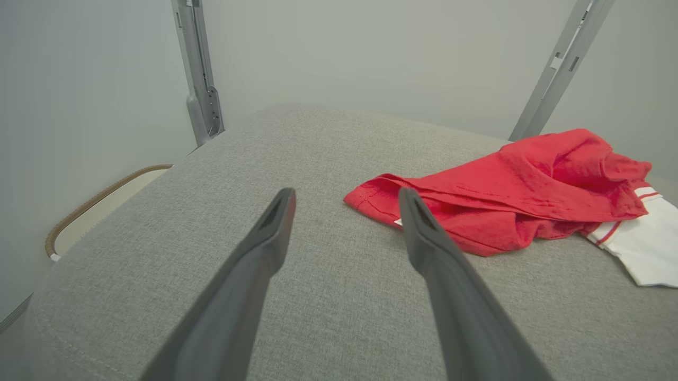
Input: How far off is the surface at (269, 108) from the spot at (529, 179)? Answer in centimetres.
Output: 43.9 cm
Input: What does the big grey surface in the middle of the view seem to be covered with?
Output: It seems to be covered with a woven fabric.
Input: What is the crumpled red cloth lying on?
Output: It is lying on a grey, fabric-like surface.
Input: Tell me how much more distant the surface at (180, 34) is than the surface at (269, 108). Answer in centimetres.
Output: 16.3 cm
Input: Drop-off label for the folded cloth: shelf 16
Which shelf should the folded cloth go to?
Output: Shelf 16
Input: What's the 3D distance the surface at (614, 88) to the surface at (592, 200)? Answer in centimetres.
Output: 61.6 cm
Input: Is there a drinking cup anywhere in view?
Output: No, there isn't.
